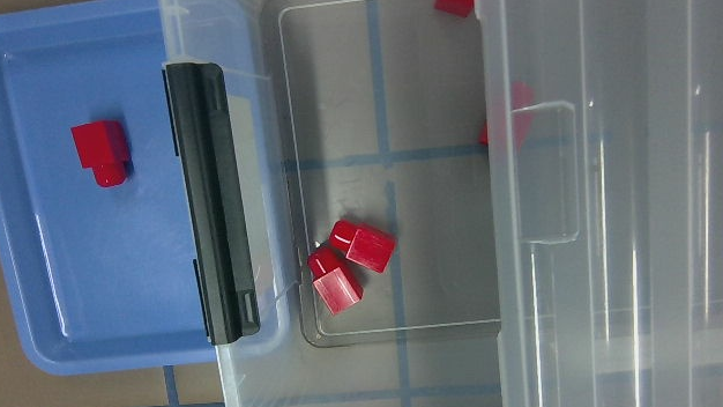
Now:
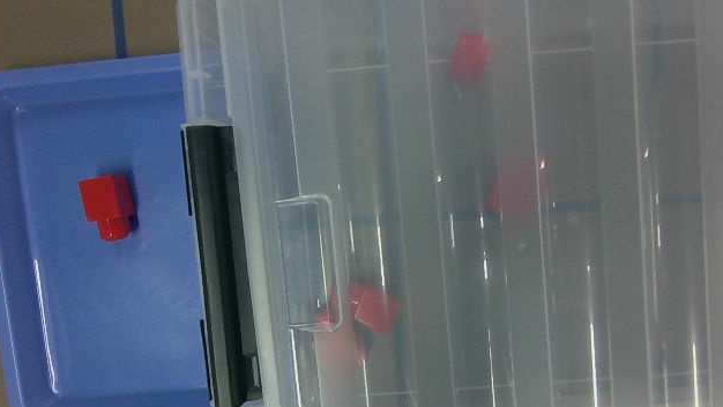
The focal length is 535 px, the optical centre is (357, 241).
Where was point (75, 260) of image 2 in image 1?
[75, 207]
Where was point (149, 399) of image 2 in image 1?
[156, 340]
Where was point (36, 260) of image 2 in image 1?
[36, 209]
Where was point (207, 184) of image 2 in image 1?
[190, 124]
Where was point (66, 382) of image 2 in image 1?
[76, 325]
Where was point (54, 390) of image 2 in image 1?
[64, 333]
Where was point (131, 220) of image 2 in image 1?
[125, 165]
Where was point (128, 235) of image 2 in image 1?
[124, 180]
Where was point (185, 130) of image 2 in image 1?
[166, 68]
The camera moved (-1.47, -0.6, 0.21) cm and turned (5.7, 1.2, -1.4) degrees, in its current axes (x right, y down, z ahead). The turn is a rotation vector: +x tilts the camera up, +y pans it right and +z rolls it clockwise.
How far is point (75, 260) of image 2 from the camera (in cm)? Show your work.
In image 1: (75, 207)
Lens distortion: small
With the camera's turn undone = (75, 207) rotated by (-5.7, -1.2, 1.4) degrees = (61, 253)
Parallax in x = 61 - 75 = -14 px
Pixels from centre = 61 - 357 = -296 px
Depth = (focal length * move right - pixels from centre * move ahead) / parallax = (535 * (-1.47) - (-296) * 0.21) / (-14) = (-786.45 - (-62.16)) / (-14) = -724.29 / (-14) = 51.7 cm
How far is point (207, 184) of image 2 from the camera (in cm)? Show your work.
In image 1: (190, 124)
Lens distortion: small
With the camera's turn undone = (190, 124) rotated by (-5.7, -1.2, 1.4) degrees = (183, 174)
Parallax in x = 183 - 207 = -24 px
Pixels from centre = 183 - 357 = -174 px
Depth = (focal length * move right - pixels from centre * move ahead) / parallax = (535 * (-1.47) - (-174) * 0.21) / (-24) = (-786.45 - (-36.54)) / (-24) = -749.91 / (-24) = 31.2 cm
